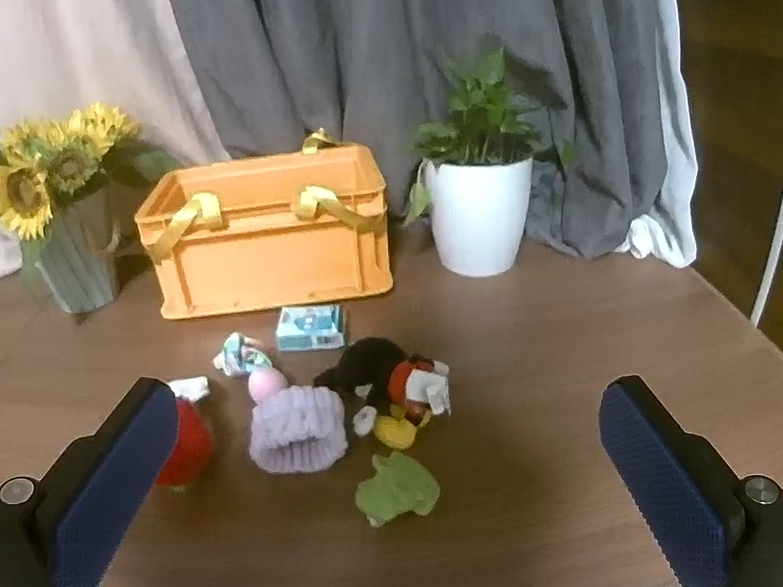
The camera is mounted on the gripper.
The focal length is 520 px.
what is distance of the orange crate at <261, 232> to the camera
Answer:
56.5 centimetres
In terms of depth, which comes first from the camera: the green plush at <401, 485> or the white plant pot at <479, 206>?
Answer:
the green plush
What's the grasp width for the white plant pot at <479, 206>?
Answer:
11.8 centimetres
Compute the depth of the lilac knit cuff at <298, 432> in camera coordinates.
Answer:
36.5 centimetres
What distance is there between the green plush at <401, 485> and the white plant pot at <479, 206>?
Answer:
35.3 centimetres
